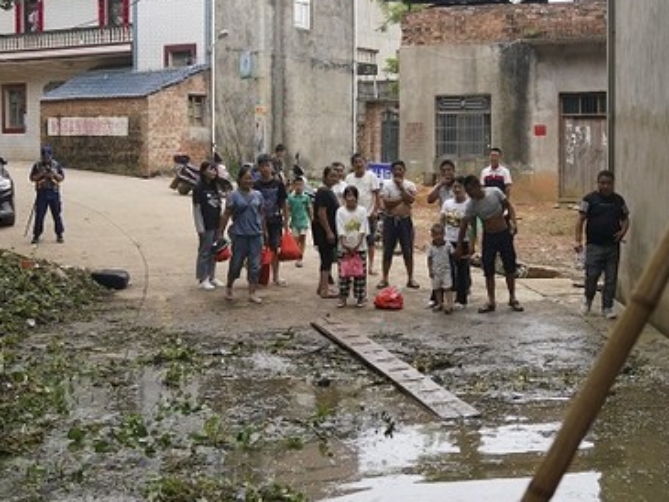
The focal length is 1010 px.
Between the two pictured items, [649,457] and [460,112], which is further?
[460,112]

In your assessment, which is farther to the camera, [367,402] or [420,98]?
[420,98]

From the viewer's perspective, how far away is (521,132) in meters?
24.2

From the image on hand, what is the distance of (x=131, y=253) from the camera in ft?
55.9

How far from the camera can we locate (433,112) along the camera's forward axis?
1001 inches

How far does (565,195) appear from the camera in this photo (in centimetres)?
2396

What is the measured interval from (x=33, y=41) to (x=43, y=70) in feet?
4.38

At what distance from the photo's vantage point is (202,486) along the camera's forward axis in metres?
6.05

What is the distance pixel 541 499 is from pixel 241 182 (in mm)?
10881

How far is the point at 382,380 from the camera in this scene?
29.4 ft

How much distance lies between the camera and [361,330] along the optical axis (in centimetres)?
1112

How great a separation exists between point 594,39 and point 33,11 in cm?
2403

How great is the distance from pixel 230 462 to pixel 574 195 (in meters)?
18.5

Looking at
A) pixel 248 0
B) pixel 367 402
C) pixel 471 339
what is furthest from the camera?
pixel 248 0

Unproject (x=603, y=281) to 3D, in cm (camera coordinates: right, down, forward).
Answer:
(316, 36, 1167)

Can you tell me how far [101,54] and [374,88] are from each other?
1032 centimetres

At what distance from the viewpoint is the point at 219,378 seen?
9.21m

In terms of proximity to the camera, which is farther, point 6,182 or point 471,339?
point 6,182

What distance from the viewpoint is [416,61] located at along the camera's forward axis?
25.2m

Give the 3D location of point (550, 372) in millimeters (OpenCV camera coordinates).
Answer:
(1961, 1103, 9095)

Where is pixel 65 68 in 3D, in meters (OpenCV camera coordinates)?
(-9.84, -6.74, 38.12)

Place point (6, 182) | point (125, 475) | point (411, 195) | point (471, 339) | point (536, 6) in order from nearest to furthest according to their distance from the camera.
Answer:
point (125, 475) → point (471, 339) → point (411, 195) → point (6, 182) → point (536, 6)

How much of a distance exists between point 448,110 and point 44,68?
19.4 metres
